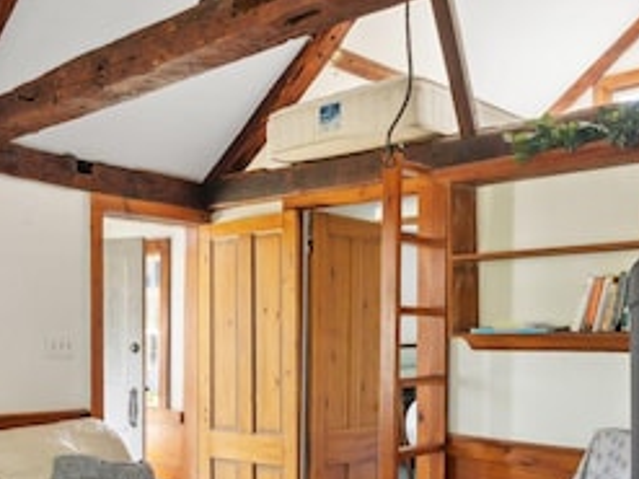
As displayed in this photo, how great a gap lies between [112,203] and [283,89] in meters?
1.19

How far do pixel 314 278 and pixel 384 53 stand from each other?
1310 millimetres

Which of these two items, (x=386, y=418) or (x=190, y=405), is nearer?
(x=386, y=418)

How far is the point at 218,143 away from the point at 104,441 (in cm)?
197

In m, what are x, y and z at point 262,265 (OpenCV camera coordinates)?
(-0.36, 0.17, 5.11)

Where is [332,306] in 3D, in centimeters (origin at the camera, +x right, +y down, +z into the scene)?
(6, 42, 510)

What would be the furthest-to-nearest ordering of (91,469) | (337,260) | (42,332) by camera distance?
(337,260) → (42,332) → (91,469)

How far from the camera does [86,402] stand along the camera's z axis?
455 cm

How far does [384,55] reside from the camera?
4.94 meters

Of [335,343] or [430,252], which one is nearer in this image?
[430,252]

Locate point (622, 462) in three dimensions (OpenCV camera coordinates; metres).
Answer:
(1.14, 0.86, 3.31)

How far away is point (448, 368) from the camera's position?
13.7 ft

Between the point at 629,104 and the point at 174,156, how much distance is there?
2492 millimetres

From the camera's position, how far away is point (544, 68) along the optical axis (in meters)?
5.19

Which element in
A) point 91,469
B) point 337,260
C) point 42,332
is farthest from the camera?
point 337,260

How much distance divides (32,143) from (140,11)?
91cm

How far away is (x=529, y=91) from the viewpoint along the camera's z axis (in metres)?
5.22

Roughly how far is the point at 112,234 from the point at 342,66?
205cm

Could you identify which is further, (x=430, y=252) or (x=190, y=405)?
(x=190, y=405)

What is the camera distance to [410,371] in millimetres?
6556

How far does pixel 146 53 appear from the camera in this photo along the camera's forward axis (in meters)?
2.83

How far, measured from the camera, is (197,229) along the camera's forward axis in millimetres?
5382

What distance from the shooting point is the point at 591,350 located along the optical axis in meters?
3.81
